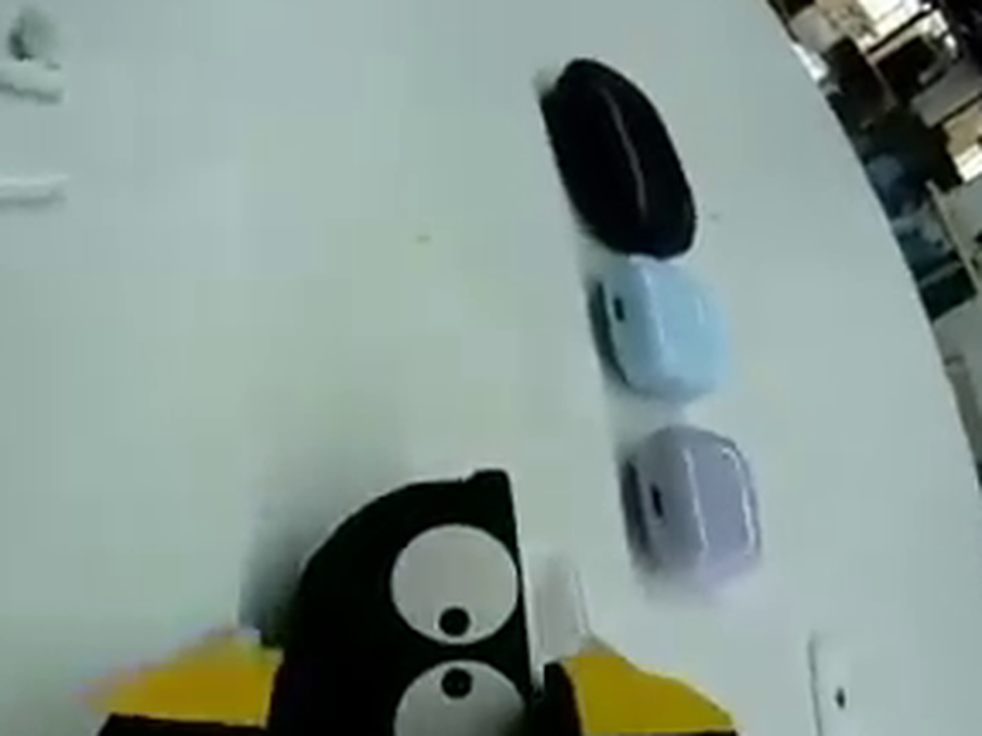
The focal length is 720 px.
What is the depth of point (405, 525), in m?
0.12
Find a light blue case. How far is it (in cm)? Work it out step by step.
Pixel: (658, 333)
Edge pixels: (656, 261), (656, 402)
Size in pixels = 402 − 261 = 141 px
True size ≈ 4.8 cm
Distance from the camera = focal length × true size / size in pixels = 720 × 4.8 / 141 = 24.5 cm
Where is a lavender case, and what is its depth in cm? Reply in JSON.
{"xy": [692, 498], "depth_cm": 19.7}
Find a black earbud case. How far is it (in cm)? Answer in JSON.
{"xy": [446, 635], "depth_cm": 10.6}
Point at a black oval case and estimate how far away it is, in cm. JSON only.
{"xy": [617, 155], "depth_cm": 25.9}
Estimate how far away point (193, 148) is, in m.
0.17
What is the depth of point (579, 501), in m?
0.20
